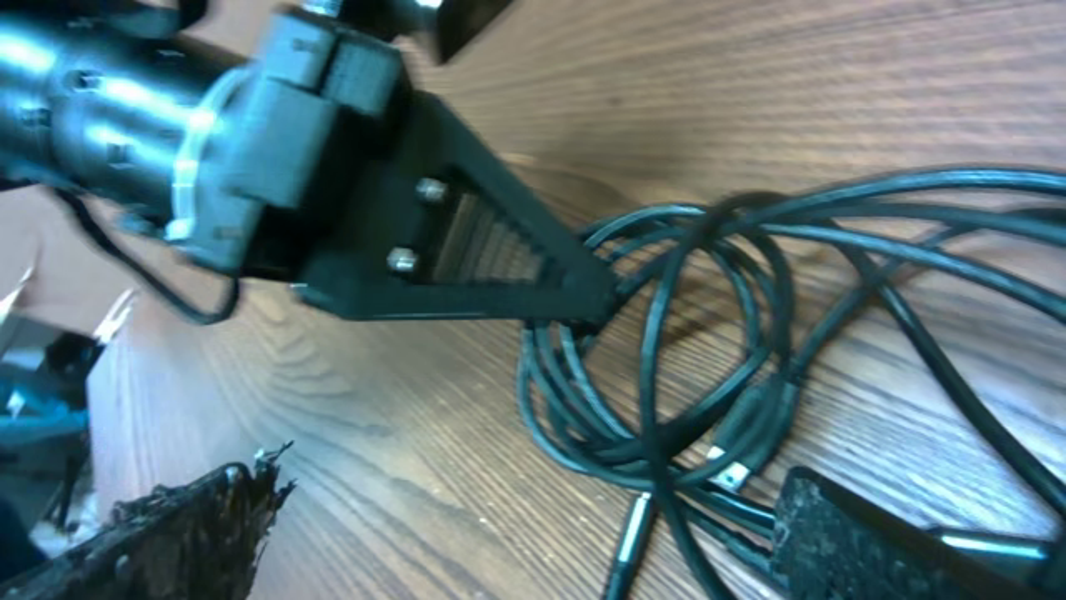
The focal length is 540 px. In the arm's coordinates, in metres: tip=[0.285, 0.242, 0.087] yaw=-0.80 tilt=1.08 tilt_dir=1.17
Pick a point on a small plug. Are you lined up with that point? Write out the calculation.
Small plug: at (728, 477)
Spot straight below the gripper: (715, 544)
Offset right in the image: about 0.008 m
Offset up in the image: about 0.018 m
Image right, in the arm's axes = (cos(yaw), sin(yaw)) = (cos(-0.80), sin(-0.80)) = (0.697, -0.717)
Image up, in the arm's axes = (-sin(yaw), cos(yaw)) = (0.717, 0.697)
Move = offset right * image right + offset up * image up = 0.008 * (0.697, -0.717) + 0.018 * (0.717, 0.697) = (0.018, 0.007) m
New position = tip + move = (0.285, 0.242) + (0.018, 0.007) = (0.303, 0.249) m
Length of the move = sqrt(0.018^2 + 0.007^2) = 0.019 m
Lined up (within 0.02 m)? 0.019 < 0.02, so yes
